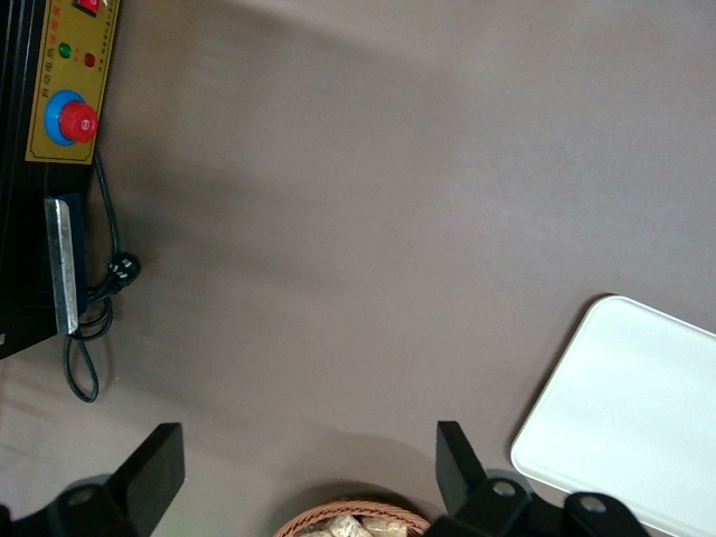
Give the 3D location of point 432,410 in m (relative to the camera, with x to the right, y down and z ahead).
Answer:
(0.090, 0.171, 0.545)

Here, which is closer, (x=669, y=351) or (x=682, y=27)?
(x=682, y=27)

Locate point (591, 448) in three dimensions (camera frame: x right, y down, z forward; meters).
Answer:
(0.288, 0.218, 0.540)

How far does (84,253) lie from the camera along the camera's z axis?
0.485 metres

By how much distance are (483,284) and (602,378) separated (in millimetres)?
186

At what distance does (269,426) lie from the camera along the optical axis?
55.9cm

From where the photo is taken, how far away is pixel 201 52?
47.1cm

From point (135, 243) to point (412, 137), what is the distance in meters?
0.349

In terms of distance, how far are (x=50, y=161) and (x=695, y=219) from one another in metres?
0.684

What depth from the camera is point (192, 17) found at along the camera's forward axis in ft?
1.527

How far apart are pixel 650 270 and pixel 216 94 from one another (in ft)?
1.732

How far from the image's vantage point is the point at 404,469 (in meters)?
0.560

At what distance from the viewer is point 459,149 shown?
47.9 centimetres

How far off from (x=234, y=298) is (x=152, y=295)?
104mm

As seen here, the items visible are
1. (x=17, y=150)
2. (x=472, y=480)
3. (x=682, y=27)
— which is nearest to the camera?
(x=472, y=480)

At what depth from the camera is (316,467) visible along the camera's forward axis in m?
0.566

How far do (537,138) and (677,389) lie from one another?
0.346 metres

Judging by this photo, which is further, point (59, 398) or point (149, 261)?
point (59, 398)

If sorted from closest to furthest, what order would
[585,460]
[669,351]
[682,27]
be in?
[682,27] < [669,351] < [585,460]

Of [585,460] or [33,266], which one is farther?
[585,460]

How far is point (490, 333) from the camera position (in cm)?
51.8

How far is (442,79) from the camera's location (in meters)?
0.465

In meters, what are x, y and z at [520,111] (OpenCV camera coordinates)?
(0.172, -0.176, 0.467)
